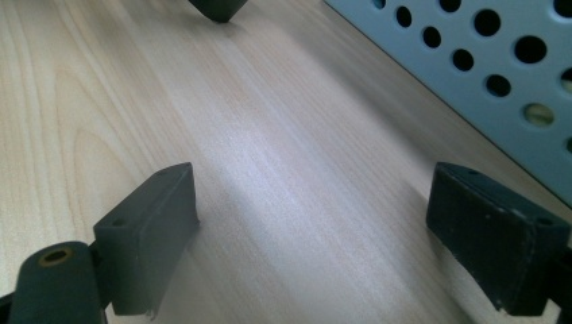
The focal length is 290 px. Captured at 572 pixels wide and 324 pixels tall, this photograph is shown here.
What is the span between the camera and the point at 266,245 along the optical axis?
97 mm

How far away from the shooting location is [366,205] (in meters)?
0.103

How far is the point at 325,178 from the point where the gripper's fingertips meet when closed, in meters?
0.007

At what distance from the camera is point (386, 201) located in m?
0.104

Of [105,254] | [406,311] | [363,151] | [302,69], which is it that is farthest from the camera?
[302,69]

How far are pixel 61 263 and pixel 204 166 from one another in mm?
61

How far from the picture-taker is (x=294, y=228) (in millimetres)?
99

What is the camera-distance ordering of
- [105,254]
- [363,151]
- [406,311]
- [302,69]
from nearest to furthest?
[105,254]
[406,311]
[363,151]
[302,69]

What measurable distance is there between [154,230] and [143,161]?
0.186 feet

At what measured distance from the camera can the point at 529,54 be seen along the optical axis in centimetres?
8.8

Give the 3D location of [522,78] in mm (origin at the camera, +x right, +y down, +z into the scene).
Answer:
(74, -26, 91)

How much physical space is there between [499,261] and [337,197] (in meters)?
0.051

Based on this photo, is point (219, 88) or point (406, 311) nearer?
point (406, 311)

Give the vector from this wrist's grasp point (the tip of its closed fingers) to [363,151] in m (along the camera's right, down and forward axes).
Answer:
(0.022, -0.010, 0.002)

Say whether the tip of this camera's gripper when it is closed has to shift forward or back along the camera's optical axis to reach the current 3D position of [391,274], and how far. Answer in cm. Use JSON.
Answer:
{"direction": "back", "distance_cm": 2.0}

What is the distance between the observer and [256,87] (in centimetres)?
13.1

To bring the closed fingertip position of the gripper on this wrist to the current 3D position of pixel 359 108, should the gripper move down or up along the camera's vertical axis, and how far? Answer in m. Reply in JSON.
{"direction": "up", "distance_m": 0.029}

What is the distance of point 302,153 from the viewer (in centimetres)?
11.4

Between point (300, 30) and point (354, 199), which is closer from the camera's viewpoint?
point (354, 199)

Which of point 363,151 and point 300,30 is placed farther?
point 300,30

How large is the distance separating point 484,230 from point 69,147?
0.467 ft

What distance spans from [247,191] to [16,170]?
0.293 feet

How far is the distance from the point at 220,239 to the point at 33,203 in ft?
0.231

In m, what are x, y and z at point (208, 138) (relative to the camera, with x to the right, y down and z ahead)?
(-0.031, -0.009, 0.117)

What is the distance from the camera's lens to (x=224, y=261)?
94 mm

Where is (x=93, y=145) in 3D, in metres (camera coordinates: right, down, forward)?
(-0.077, -0.007, 0.117)

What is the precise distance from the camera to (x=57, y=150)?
0.379ft
